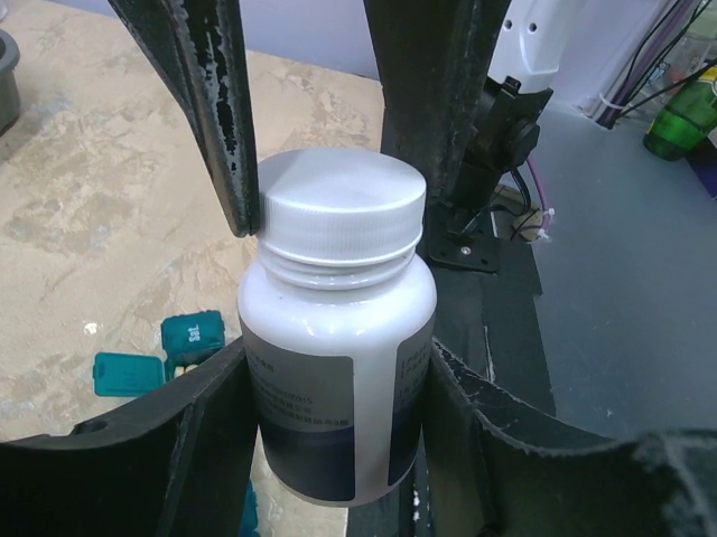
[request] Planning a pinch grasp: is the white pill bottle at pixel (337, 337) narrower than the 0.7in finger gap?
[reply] no
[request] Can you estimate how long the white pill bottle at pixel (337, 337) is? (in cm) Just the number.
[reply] 9.7
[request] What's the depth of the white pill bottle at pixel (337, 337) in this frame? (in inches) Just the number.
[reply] 3.6
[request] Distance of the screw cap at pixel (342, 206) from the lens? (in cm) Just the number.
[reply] 8.5
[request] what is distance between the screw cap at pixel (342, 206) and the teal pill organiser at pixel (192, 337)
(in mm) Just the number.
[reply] 241
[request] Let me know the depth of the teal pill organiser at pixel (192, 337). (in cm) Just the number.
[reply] 29.1
